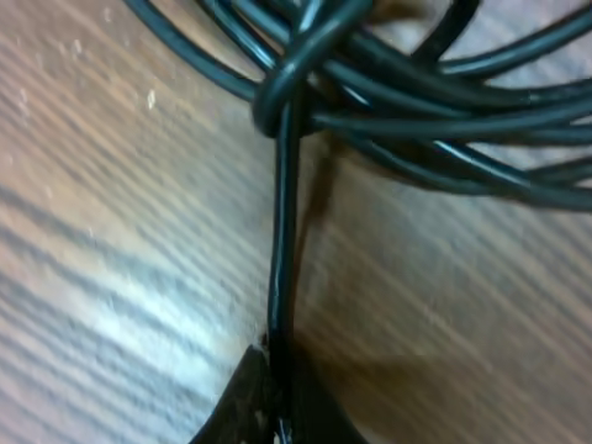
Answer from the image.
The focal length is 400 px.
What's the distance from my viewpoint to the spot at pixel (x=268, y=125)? 8.0cm.
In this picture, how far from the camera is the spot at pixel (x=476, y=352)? 9.3cm.
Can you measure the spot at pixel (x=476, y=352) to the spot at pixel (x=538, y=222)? 3.2cm.
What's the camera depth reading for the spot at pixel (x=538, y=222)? 8.8cm.
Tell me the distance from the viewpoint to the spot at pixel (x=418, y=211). 9.0cm.
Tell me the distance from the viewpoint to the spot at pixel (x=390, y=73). 7.8cm.
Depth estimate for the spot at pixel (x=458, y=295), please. 9.1cm.
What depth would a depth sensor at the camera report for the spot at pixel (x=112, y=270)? 10.0cm.
